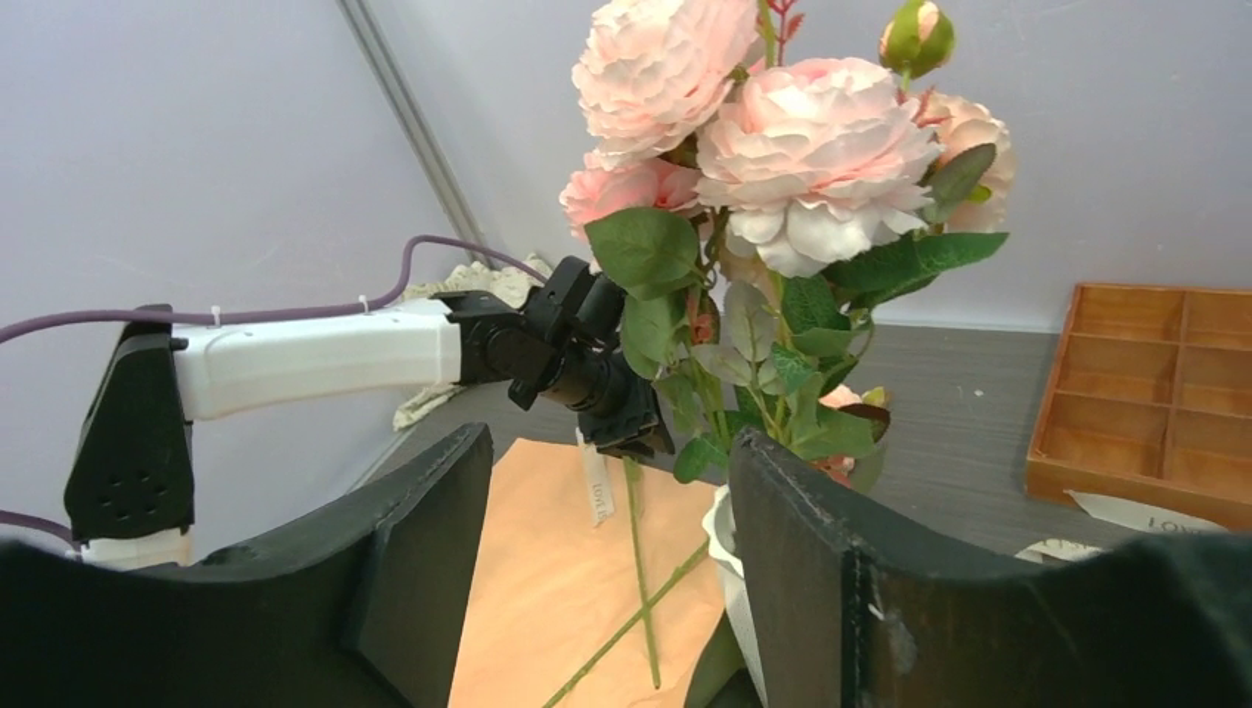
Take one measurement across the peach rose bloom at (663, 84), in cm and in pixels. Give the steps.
Physical size ≈ 5.3 cm
Edges: (575, 84), (731, 84)
Size in the image = 731 - 575 = 156 px
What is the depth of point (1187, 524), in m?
0.473
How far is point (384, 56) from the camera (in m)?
0.918
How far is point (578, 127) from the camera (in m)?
0.852
